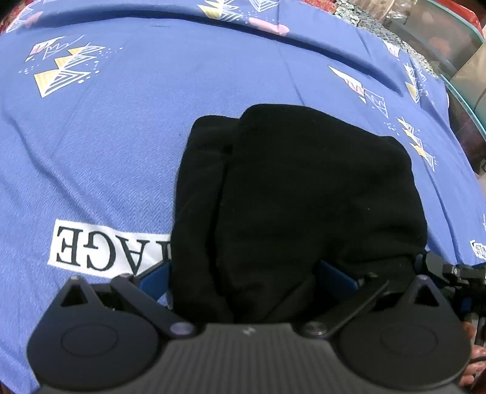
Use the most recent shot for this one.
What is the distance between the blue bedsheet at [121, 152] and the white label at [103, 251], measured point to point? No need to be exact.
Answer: ~7 centimeters
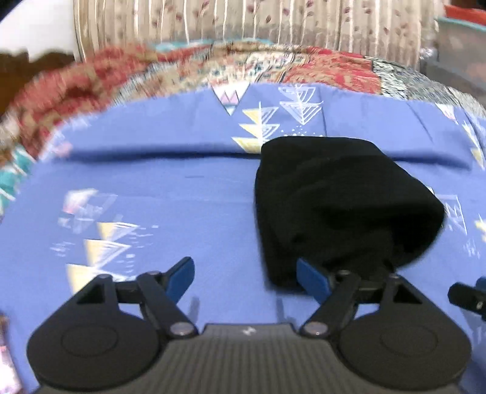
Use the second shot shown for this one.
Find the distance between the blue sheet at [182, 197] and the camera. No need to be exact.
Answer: ~32 centimeters
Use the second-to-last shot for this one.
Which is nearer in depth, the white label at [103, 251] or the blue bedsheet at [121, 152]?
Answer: The white label
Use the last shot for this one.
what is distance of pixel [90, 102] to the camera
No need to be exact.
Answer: ~55 centimeters
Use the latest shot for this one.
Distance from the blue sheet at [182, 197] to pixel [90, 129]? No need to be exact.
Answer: ~38 centimeters
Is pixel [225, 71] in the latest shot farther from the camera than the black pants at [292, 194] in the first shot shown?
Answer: Yes
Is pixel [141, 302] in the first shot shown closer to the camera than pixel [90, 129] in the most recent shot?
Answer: Yes
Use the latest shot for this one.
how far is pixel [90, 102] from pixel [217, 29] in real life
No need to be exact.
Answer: ~69 centimeters
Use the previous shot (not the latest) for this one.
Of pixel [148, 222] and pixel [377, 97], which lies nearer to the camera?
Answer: Pixel [148, 222]
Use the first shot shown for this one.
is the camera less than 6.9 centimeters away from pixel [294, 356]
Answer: Yes
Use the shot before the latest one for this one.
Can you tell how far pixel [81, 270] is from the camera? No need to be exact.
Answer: ~10 centimeters
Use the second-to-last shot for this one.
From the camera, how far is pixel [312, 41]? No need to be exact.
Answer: ~36 centimeters
